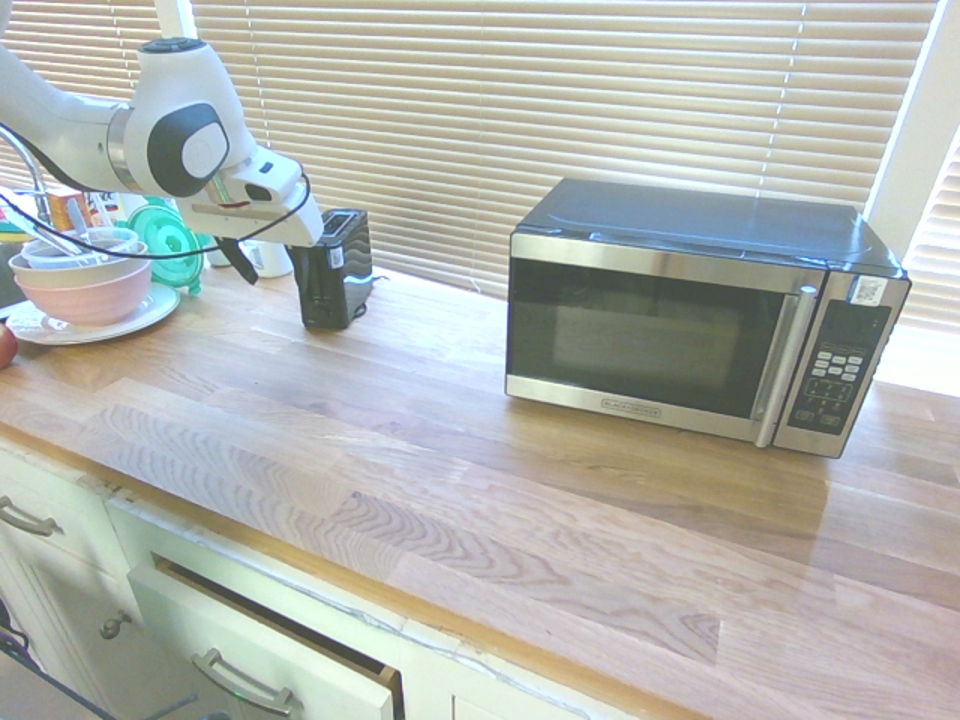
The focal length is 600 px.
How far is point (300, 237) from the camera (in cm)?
77.5
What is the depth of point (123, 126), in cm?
58.6
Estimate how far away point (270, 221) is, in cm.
76.9
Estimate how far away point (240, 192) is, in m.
0.720
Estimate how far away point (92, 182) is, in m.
0.630
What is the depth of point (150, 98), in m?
0.595
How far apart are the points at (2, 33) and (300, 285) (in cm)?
45.1
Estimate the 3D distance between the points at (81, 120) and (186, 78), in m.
0.111
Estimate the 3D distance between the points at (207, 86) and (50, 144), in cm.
16.6
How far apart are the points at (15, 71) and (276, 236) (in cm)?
30.4
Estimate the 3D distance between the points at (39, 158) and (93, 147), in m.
0.071
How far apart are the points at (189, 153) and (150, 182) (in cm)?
4.9
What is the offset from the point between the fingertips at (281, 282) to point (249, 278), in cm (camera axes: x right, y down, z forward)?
-4.5, -0.6, -0.6
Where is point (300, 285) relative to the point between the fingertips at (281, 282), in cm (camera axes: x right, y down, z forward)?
3.7, 0.8, -2.7
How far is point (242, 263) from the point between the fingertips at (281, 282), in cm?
6.0
